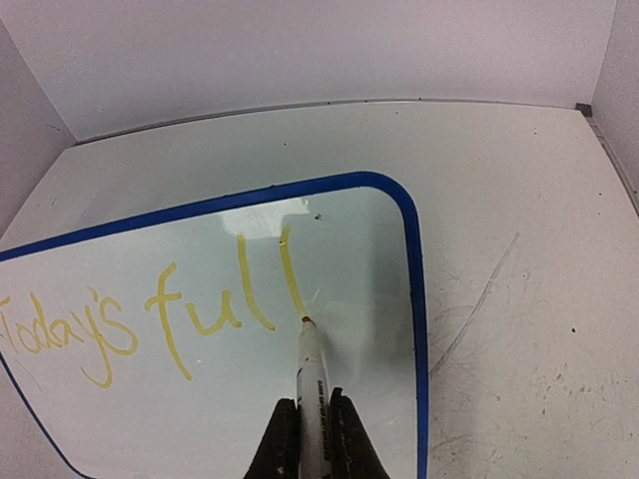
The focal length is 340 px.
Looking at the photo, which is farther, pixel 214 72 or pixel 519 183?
pixel 214 72

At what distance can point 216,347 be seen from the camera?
0.149m

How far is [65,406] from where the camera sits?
183mm

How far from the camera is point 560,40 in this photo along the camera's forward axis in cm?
35.9

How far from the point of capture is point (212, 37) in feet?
1.627

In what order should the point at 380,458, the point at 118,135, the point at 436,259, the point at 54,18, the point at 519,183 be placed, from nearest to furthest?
the point at 380,458 < the point at 436,259 < the point at 519,183 < the point at 54,18 < the point at 118,135

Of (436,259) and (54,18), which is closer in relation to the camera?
(436,259)

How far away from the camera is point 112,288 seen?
0.146 m

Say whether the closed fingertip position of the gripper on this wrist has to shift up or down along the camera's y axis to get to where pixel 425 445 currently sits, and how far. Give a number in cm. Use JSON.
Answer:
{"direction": "down", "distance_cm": 5.8}

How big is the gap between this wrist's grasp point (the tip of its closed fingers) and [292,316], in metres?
0.051

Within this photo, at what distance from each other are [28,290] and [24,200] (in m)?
0.737

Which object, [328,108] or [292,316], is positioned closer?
[292,316]

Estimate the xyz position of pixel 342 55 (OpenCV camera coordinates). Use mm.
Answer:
(49, -292, 487)

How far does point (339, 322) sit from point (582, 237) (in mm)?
316

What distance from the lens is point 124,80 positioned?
59.3cm

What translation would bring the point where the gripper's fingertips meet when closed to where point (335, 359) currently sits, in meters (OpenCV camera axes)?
(0.008, 0.001, 0.049)

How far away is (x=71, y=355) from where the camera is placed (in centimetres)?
16.5

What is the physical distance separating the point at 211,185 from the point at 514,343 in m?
0.409

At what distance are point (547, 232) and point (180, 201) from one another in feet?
1.499

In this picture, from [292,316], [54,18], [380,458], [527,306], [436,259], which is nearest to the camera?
[292,316]

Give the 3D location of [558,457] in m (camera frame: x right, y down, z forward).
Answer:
(0.190, 0.167, 0.181)

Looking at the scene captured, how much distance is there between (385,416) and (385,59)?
1.636 feet

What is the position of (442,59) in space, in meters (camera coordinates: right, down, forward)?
(0.200, -0.278, 0.452)

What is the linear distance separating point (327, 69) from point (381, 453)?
0.531 meters

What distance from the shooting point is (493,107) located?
1.452ft

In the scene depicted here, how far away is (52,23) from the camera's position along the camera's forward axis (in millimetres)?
477

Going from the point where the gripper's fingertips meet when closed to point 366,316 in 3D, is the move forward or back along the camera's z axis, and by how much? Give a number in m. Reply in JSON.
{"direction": "forward", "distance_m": 0.042}
